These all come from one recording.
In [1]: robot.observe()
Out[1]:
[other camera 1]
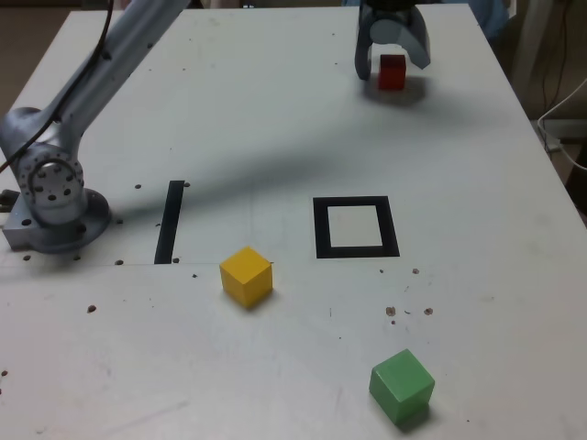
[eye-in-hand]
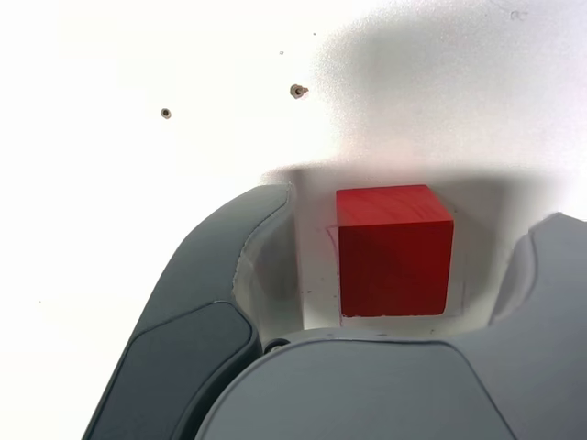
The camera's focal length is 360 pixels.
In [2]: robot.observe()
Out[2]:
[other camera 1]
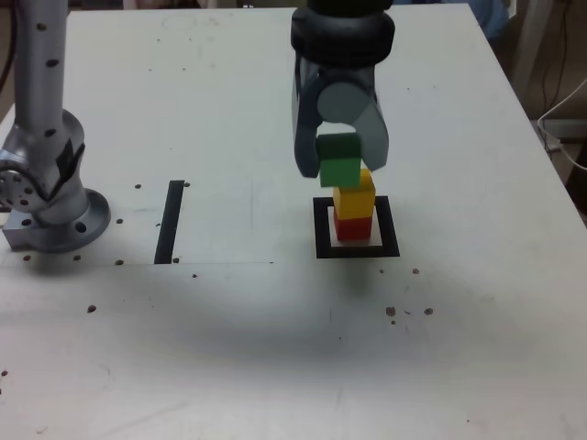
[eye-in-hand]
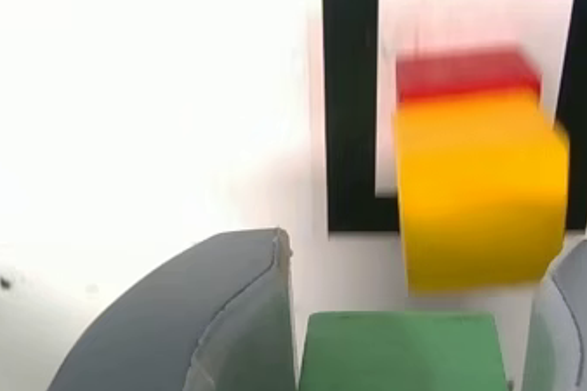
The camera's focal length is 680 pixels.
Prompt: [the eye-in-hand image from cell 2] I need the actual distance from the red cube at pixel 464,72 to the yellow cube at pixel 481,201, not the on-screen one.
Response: 6 cm

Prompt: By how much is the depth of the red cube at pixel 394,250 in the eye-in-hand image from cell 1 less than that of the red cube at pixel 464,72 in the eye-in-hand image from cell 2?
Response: 7 cm

